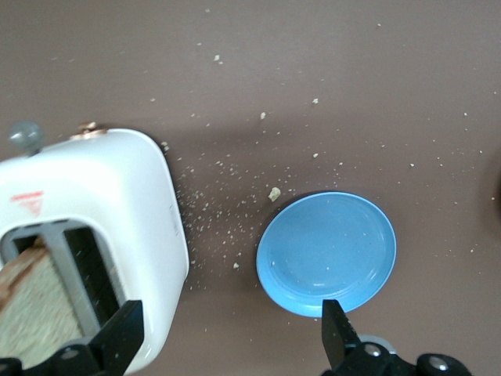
Q: How far and in which direction is the toaster from the gripper's fingertips? Give it as x, y, z in metres using camera axes x right, y down, z forward.
A: (-0.113, -0.060, 0.071)
